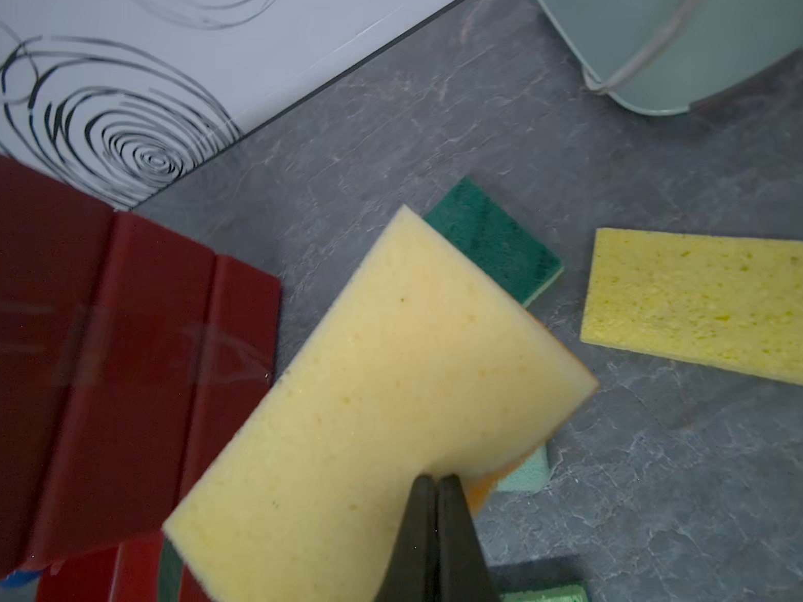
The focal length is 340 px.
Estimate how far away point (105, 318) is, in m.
0.221
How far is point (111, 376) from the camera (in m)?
0.219
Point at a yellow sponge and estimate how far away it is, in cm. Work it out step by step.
Location: (720, 301)
Endpoints: (702, 364), (719, 237)
Apparent size = √((719 - 702)² + (364 - 237)²) = 128 px
True size ≈ 7.5 cm
Distance = focal length × true size / apparent size = 340 × 7.5 / 128 = 19.9 cm
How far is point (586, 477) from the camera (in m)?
0.220
